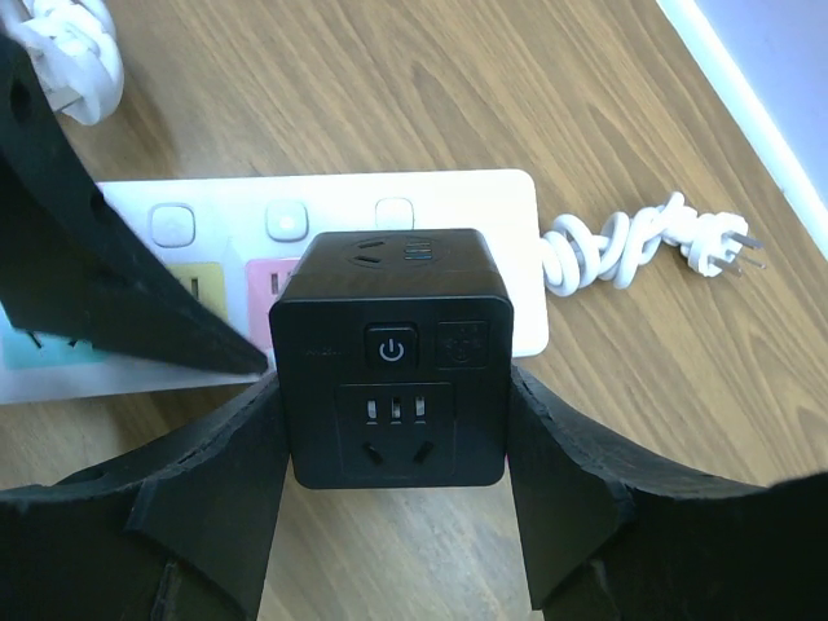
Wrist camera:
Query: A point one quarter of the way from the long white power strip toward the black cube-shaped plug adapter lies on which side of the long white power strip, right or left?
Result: right
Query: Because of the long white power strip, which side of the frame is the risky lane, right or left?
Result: left
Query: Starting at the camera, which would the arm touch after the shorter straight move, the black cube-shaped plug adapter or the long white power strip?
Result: the black cube-shaped plug adapter
